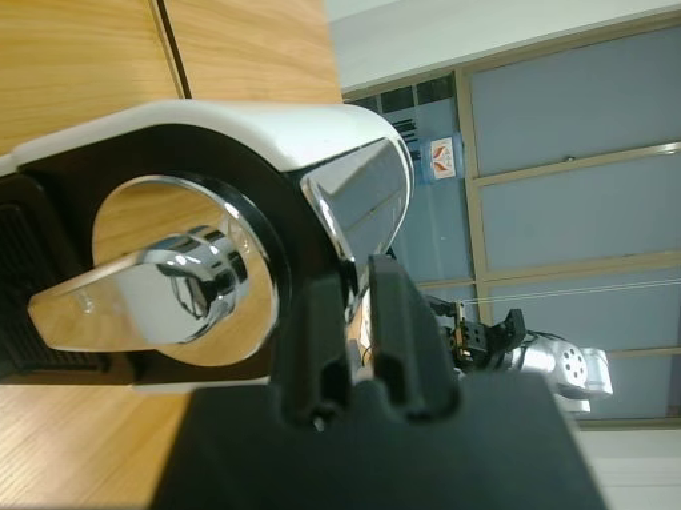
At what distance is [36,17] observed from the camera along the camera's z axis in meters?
0.279

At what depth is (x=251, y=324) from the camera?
12.6 centimetres

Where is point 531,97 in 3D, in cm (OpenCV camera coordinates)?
(99.6, -81.6, 213.6)

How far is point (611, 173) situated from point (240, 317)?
253.1 cm

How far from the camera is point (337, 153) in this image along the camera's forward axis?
0.480 ft

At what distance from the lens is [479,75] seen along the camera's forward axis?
2.178 meters

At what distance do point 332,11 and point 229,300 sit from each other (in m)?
2.275

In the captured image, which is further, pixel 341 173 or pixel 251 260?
pixel 341 173

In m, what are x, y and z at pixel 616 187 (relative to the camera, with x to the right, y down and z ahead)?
(1.488, -0.366, 2.134)

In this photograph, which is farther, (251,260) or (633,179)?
(633,179)

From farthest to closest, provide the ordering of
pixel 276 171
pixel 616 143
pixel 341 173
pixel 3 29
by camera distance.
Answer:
pixel 616 143 > pixel 3 29 > pixel 341 173 > pixel 276 171

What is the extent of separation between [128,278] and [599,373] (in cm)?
59.0

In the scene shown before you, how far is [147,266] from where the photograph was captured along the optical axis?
0.107 metres

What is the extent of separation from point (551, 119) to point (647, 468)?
212.0 centimetres

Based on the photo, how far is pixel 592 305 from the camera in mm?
2332

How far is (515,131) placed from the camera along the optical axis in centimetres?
219.8

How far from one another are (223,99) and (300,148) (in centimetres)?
40.6

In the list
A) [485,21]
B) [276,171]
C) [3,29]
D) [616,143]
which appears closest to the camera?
[276,171]

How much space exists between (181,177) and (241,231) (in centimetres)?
2.3

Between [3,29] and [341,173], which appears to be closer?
[341,173]

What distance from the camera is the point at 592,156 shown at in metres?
2.126

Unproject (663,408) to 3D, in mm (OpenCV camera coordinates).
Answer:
(2082, 981, 2374)

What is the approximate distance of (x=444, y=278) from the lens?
99.24 inches
